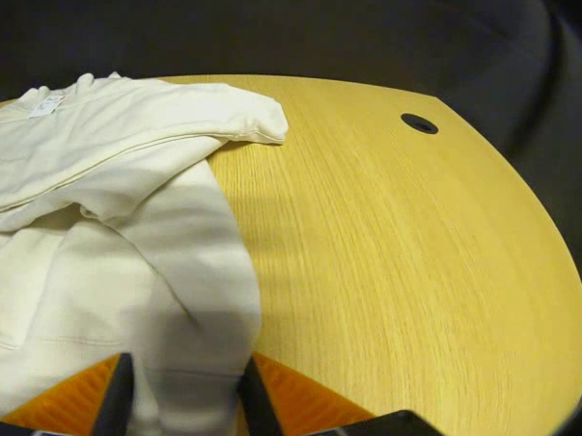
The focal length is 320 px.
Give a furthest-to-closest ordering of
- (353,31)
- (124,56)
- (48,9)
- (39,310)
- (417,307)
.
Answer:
(353,31) > (124,56) > (48,9) > (417,307) > (39,310)

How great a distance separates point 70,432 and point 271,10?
49.2 cm

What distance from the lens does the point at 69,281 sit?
14.6 centimetres

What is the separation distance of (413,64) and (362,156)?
316mm

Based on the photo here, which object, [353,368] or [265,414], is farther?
[353,368]

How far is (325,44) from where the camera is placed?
1.347 ft

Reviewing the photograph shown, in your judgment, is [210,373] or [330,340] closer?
[210,373]

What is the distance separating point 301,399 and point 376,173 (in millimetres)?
253

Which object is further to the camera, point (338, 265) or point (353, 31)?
point (353, 31)

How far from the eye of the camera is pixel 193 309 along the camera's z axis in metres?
0.154

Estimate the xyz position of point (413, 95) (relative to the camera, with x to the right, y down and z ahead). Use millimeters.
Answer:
(254, -254, 521)

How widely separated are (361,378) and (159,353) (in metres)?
0.116

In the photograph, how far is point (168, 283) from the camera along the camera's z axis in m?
0.162

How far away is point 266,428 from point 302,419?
13 mm

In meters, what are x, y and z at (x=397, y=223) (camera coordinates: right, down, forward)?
(0.093, 0.004, 0.257)

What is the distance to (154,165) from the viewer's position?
0.202m

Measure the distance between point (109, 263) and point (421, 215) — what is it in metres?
0.259

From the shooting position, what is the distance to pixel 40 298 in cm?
13.6

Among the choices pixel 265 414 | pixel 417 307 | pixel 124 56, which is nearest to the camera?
pixel 265 414

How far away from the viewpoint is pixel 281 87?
0.432 m

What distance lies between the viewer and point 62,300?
136mm

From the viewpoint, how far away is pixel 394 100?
47.8cm

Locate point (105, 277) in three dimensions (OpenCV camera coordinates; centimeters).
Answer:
(-10.7, 4.1, 15.6)
